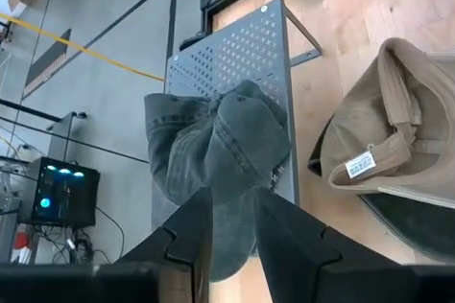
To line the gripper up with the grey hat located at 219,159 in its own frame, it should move 0.2 in to the right and 2.5 in down.
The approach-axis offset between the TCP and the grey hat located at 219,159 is 7.2 in.
